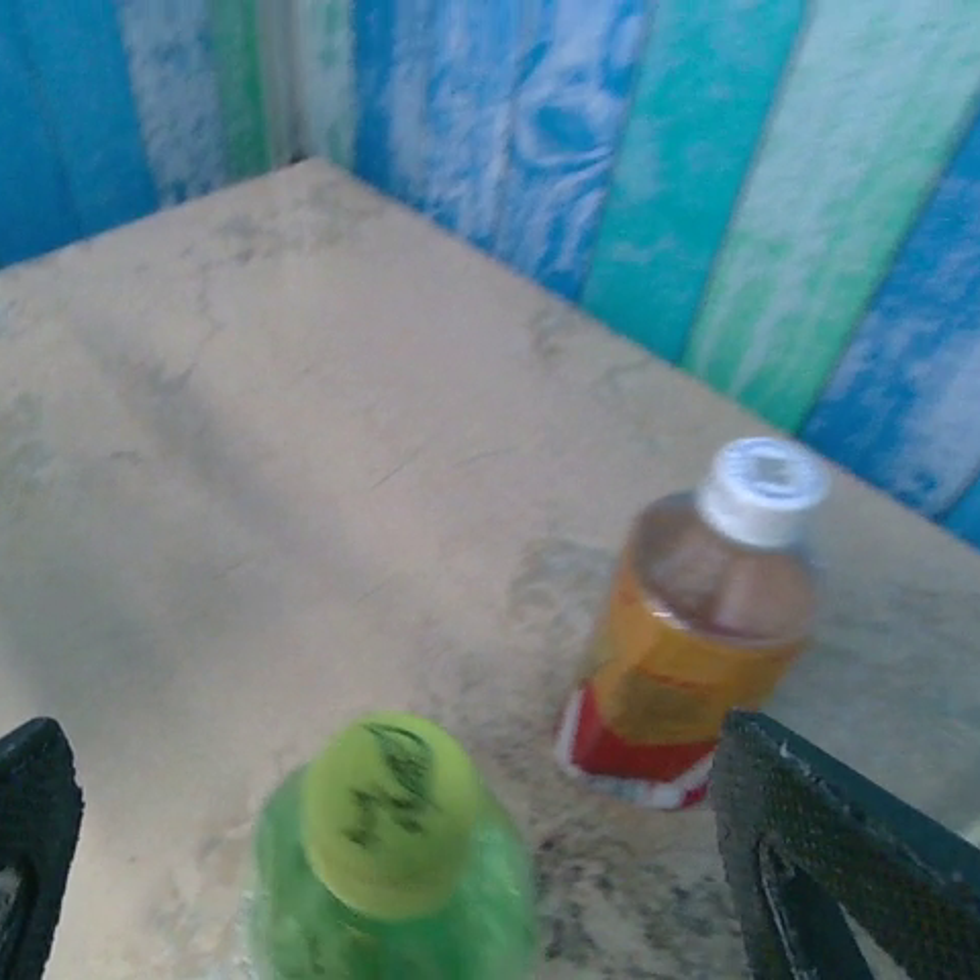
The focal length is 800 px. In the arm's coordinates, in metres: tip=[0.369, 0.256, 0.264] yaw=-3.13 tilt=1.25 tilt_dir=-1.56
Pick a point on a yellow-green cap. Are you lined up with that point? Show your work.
Yellow-green cap: at (382, 817)
Where the gripper would land if it went straight down: (391, 884)
Offset right in the picture ≈ -0.001 m
Offset up in the picture ≈ 0.010 m
Picture right, in the arm's axes = (cos(yaw), sin(yaw)) = (cos(-3.13), sin(-3.13)) = (-1.000, -0.012)
Picture up, in the arm's axes = (-sin(yaw), cos(yaw)) = (0.012, -1.000)
Move = offset right · picture right + offset up · picture up = -0.001 · (-1.000, -0.012) + 0.010 · (0.012, -1.000) = (0.001, -0.010) m
Target = tip + move = (0.369, 0.256) + (0.001, -0.010) = (0.370, 0.246) m
Distance to move = √(0.001² + (-0.010)²) = 0.010 m
Lined up (within 0.02 m)? 0.010 < 0.02, so yes
